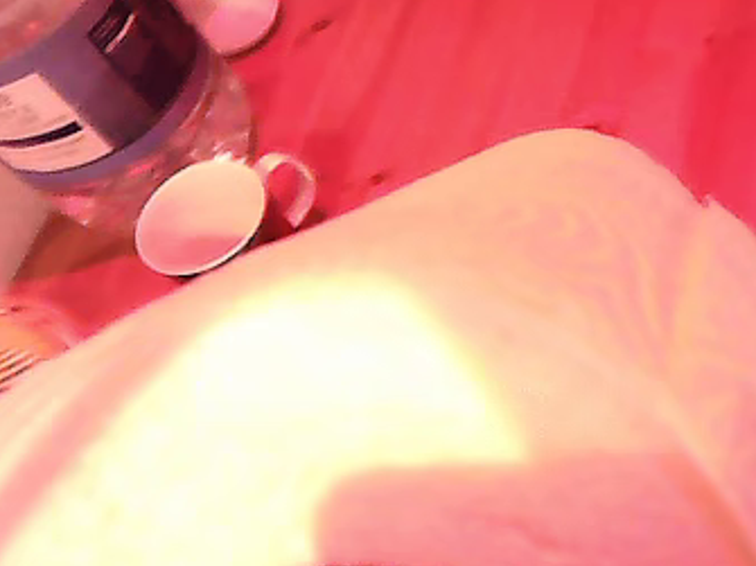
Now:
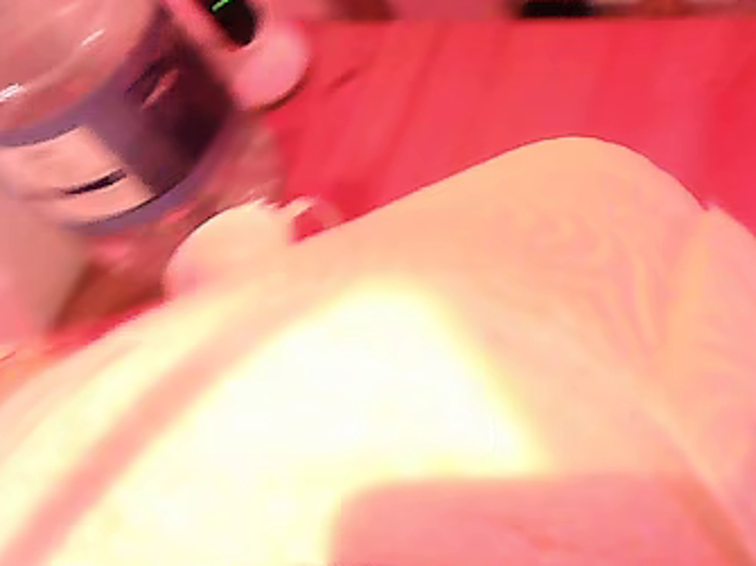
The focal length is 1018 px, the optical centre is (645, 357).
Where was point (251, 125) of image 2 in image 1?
[221, 72]
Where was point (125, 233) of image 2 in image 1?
[88, 185]
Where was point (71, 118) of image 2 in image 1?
[26, 63]
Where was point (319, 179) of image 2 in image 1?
[294, 132]
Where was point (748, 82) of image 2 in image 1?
[748, 37]
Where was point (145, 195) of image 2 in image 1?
[109, 145]
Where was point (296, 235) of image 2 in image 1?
[272, 194]
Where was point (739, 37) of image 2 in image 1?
out of view
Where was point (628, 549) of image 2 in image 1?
moved
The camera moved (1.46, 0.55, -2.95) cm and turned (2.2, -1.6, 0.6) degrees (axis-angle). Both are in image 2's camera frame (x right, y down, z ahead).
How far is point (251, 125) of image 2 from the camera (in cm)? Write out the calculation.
In image 1: (221, 72)
Lens distortion: small
With the camera's turn undone = (221, 72) rotated by (-2.2, 1.6, -0.6) degrees = (255, 121)
Parallax in x = 255 - 251 = 4 px, too small to triangulate
Depth by eye: about 74.6 cm
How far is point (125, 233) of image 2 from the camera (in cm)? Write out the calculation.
In image 1: (88, 185)
Lens distortion: small
With the camera's turn undone = (88, 185) rotated by (-2.2, 1.6, -0.6) degrees = (126, 233)
Parallax in x = 126 - 125 = 1 px, too small to triangulate
Depth by eye: about 69.7 cm
